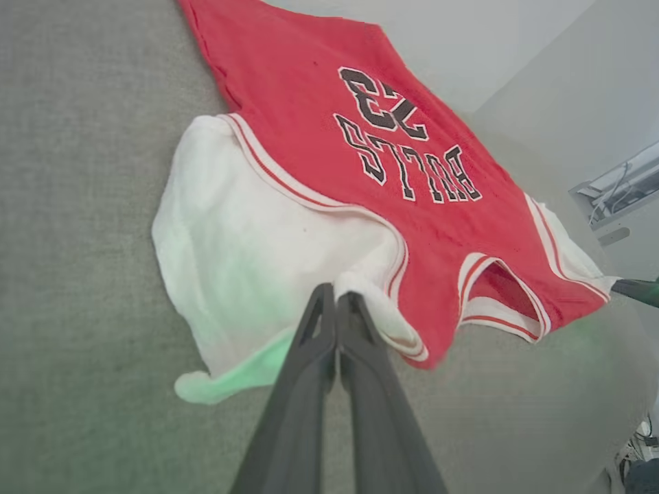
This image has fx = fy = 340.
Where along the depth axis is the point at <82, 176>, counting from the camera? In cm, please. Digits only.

15.5

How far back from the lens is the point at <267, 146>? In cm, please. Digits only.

20.6

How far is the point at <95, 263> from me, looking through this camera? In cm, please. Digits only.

14.3

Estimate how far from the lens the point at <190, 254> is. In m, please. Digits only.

0.156

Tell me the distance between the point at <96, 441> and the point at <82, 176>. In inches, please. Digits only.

4.4

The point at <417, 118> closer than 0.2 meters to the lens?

No

